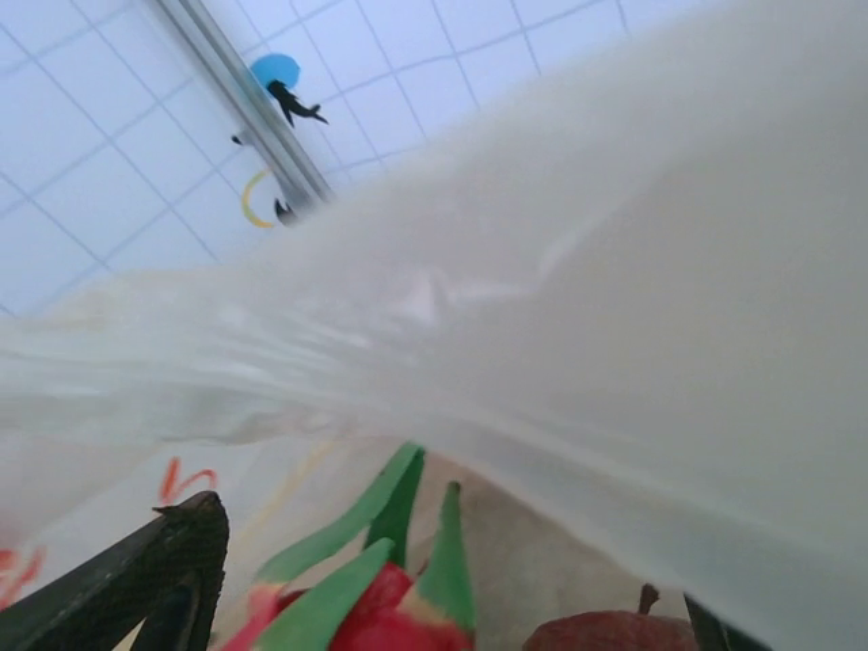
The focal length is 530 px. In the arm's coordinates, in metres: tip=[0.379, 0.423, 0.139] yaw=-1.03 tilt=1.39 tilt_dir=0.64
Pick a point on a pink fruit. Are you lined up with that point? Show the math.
Pink fruit: pixel (369, 608)
Where the gripper would land if lowered straight down: below the picture
Error right in the picture ≈ -0.057 m
Error up in the picture ≈ 0.018 m
Picture right, in the arm's axes = (cos(yaw), sin(yaw)) = (cos(-1.03), sin(-1.03)) = (0.515, -0.857)
Picture up, in the arm's axes = (-sin(yaw), cos(yaw)) = (0.857, 0.515)
Move = error right × picture right + error up × picture up = -0.057 × (0.515, -0.857) + 0.018 × (0.857, 0.515) = (-0.014, 0.058) m
Goal = tip + move = (0.379, 0.423) + (-0.014, 0.058) = (0.365, 0.481) m
Length of the move = √((-0.014)² + 0.058²) = 0.060 m
Lined up (within 0.02 m)? 0.060 ≥ 0.02, so no
